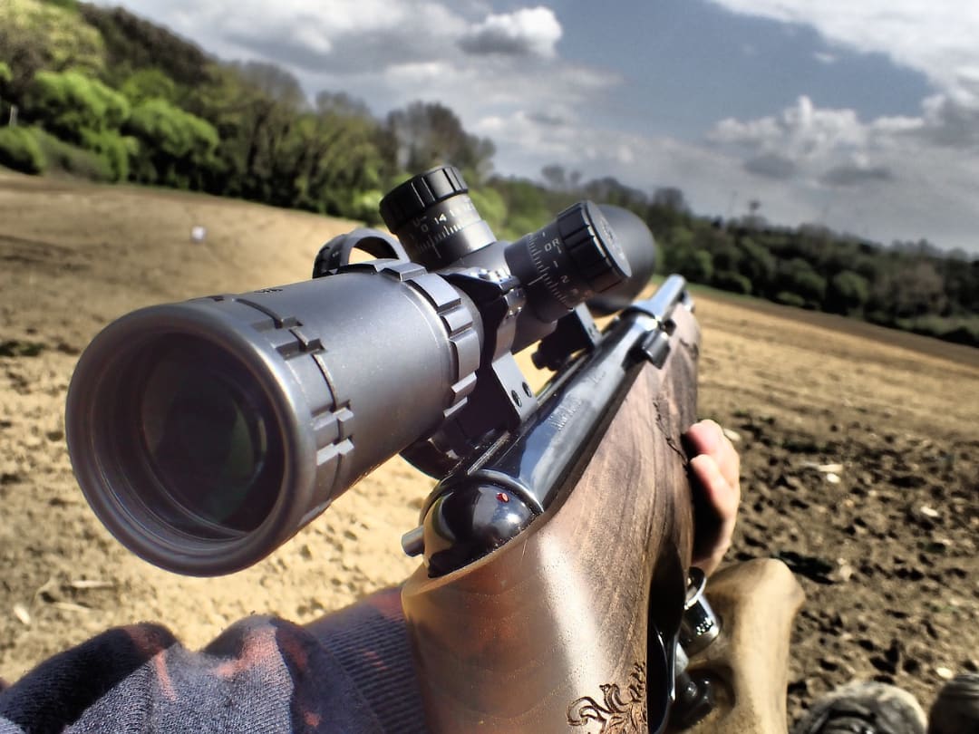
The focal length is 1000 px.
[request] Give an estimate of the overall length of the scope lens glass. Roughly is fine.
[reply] ~4 centimetres
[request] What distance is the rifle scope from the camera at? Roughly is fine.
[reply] ~18 centimetres
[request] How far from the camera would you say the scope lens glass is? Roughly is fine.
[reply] ~19 centimetres
